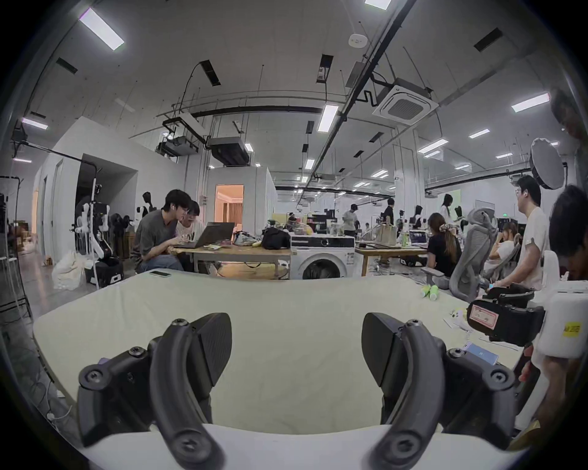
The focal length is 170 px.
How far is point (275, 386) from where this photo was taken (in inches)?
11.81

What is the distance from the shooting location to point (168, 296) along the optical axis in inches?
26.32

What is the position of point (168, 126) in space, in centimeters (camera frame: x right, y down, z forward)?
(-380.5, -330.5, 371.1)

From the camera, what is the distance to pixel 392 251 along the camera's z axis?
1.481 metres

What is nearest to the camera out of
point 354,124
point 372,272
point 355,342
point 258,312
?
point 355,342

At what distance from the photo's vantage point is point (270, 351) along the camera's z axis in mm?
432

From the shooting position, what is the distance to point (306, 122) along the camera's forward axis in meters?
6.118

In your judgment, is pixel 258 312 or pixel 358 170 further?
pixel 358 170

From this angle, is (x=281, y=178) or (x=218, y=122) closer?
(x=218, y=122)

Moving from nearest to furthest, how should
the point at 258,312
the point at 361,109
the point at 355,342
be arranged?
1. the point at 355,342
2. the point at 258,312
3. the point at 361,109

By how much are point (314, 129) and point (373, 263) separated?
600.2 cm

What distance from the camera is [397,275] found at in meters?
1.228

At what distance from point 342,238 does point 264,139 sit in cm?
769.8

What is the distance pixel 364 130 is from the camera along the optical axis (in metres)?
6.241

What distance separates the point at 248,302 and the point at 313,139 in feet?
27.323

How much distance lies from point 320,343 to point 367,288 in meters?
0.632

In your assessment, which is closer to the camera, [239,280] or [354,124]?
[239,280]

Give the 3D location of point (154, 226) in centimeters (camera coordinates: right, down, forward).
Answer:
(-115.4, -7.6, 114.6)

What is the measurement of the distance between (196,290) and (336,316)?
0.720m

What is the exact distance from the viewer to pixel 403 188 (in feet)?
18.810

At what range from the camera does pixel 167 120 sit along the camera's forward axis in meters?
3.117

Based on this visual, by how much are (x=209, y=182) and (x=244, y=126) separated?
9.314ft

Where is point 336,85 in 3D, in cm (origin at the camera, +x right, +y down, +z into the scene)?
(127.8, -452.2, 387.6)
